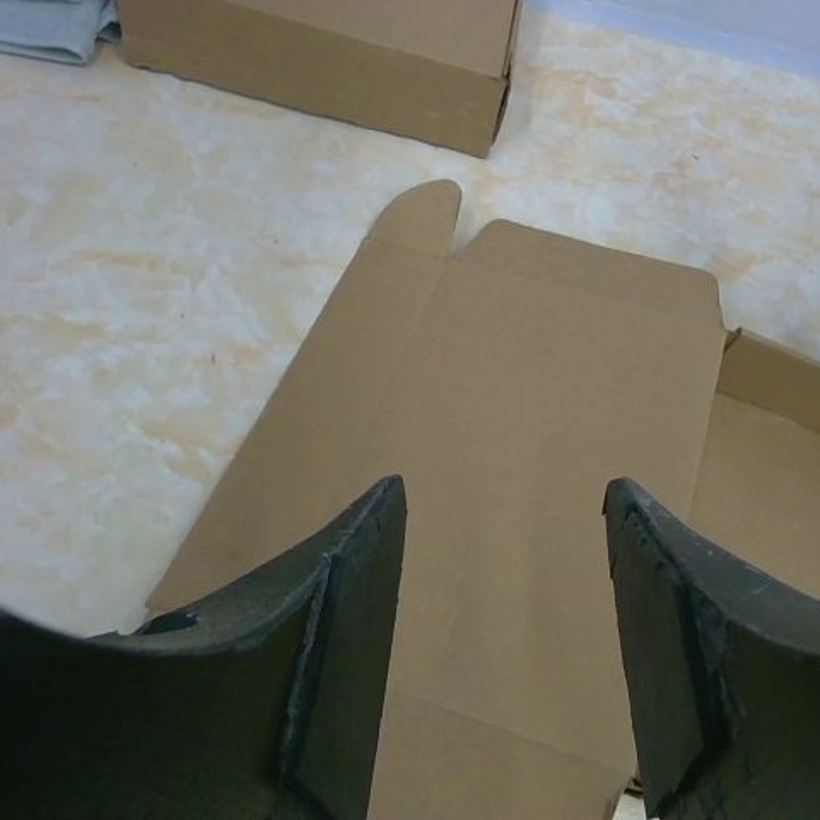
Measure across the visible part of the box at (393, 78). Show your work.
Physical size ≈ 22.4 cm
Edge pixels: (188, 78), (509, 78)
Apparent size = 509 − 188 = 321 px
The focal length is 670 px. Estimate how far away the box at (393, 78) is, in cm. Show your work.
Depth = focal length × physical size / apparent size = 670 × 22.4 / 321 = 46.8 cm
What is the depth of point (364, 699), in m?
0.107
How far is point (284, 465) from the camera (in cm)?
35.4
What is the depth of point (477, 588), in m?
0.325
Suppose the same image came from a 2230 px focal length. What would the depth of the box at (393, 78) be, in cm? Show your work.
Depth = focal length × physical size / apparent size = 2230 × 22.4 / 321 = 155.6 cm
